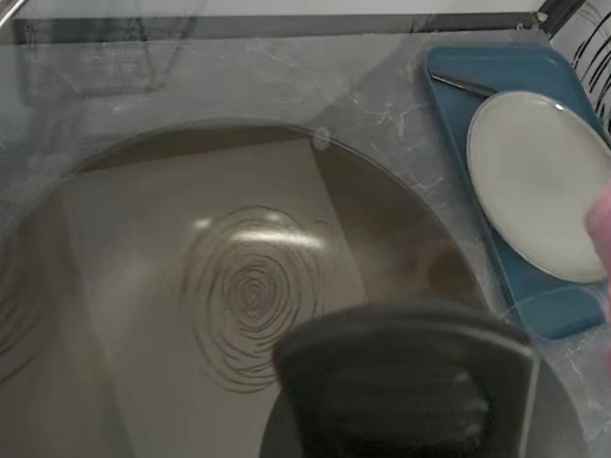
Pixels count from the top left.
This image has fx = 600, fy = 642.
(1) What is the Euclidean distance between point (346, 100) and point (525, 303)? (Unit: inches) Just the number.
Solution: 9.5
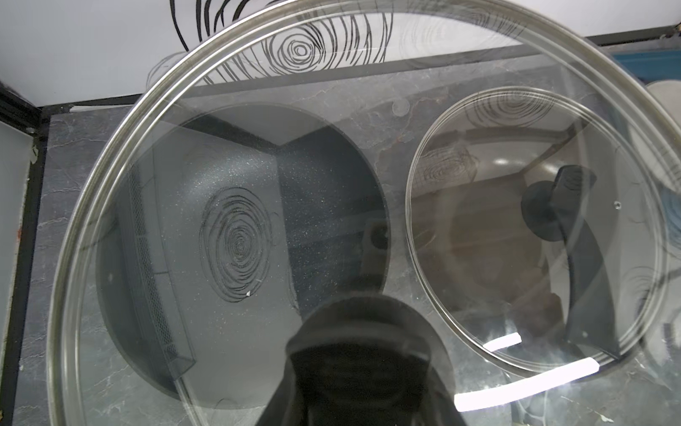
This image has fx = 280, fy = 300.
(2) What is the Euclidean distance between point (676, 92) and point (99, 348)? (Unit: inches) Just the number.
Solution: 30.2
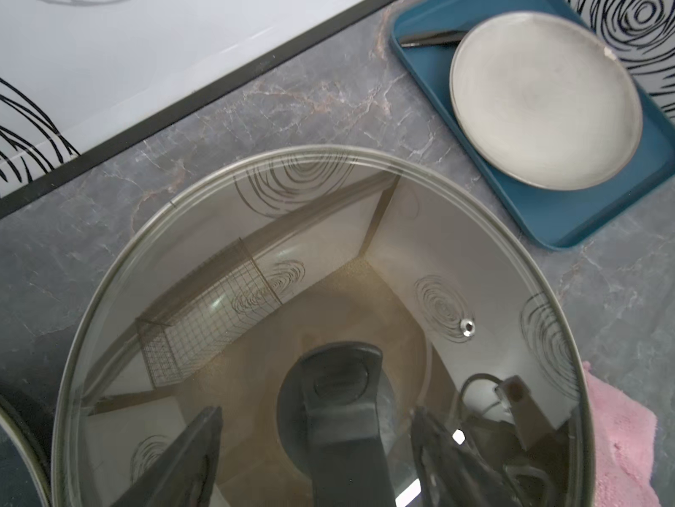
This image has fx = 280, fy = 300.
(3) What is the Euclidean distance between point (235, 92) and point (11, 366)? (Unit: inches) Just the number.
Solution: 12.6
